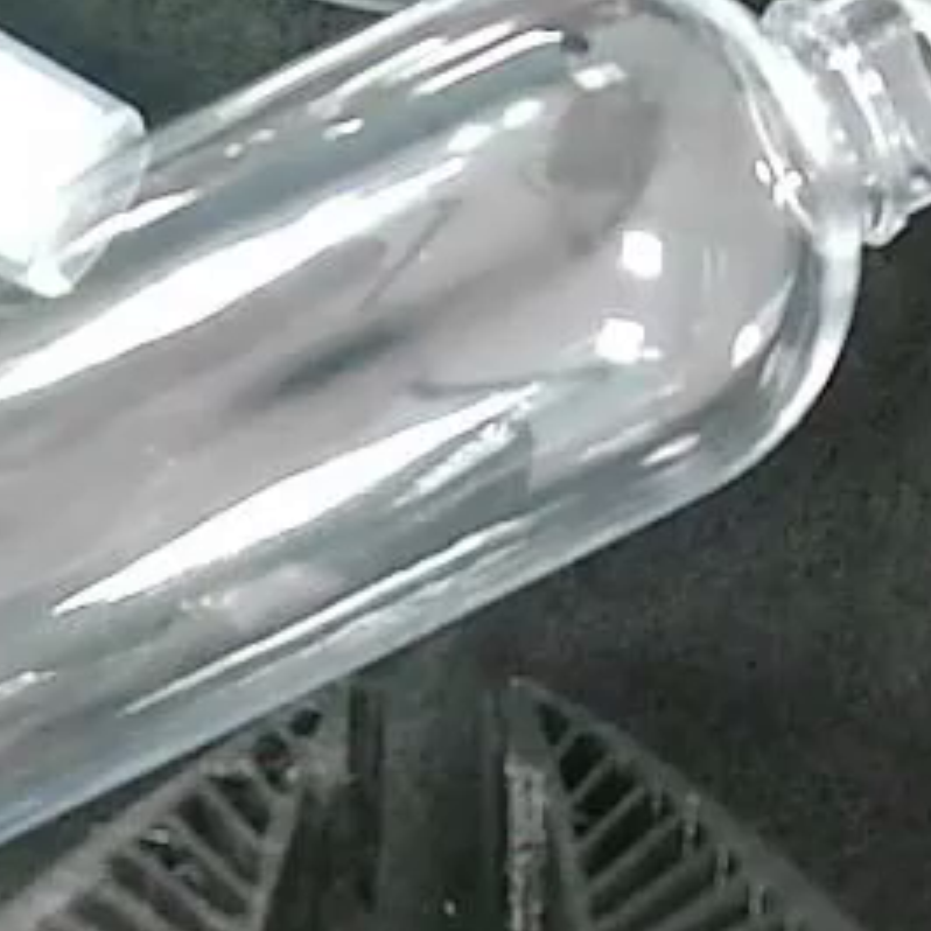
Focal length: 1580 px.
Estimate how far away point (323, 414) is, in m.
0.124
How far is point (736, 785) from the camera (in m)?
0.139
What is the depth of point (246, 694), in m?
0.132
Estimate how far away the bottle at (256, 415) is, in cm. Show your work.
Physical size ≈ 4.6 cm
Opposite edges: (128, 152), (375, 659)
Apparent size = √((375 − 128)² + (659 − 152)²) = 564 px
Depth = focal length × physical size / apparent size = 1580 × 4.6 / 564 = 12.9 cm
